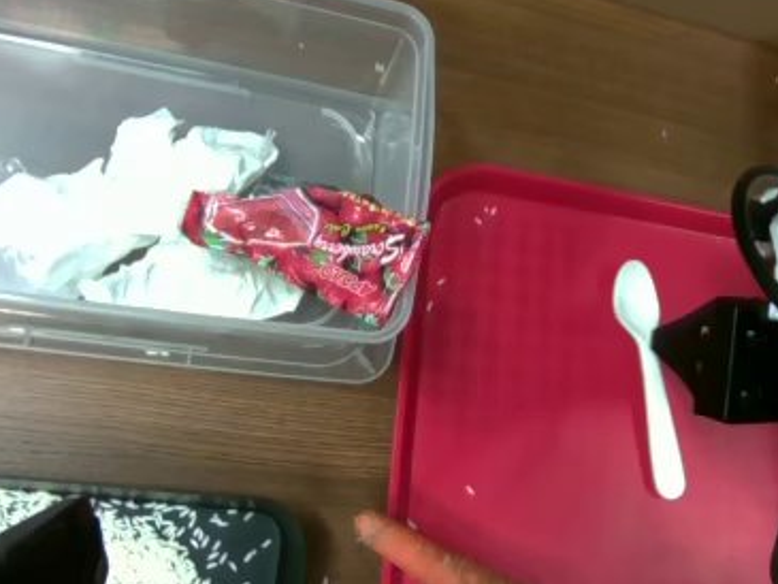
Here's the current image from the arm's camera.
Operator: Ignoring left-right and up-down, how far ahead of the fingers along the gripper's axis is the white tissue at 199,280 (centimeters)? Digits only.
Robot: 27.6
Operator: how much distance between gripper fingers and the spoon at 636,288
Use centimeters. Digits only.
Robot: 40.9
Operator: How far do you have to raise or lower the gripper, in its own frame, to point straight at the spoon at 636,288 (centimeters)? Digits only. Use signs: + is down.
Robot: 13.9
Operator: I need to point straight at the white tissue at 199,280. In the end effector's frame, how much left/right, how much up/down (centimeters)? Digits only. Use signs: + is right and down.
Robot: (-13.6, 9.2)
